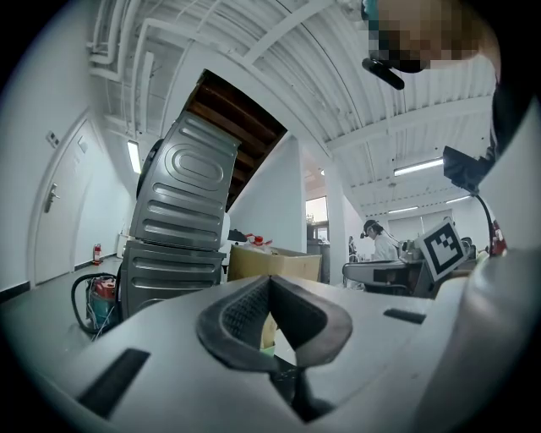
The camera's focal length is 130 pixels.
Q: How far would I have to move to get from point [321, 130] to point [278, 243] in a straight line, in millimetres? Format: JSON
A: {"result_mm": 1849}
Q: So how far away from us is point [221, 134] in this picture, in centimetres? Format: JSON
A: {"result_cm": 78.6}
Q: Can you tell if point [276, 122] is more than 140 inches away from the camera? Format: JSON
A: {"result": false}
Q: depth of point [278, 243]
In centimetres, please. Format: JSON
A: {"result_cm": 144.0}
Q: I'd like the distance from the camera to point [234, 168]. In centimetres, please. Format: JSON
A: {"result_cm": 187.7}
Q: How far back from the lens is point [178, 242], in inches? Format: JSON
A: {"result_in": 21.5}
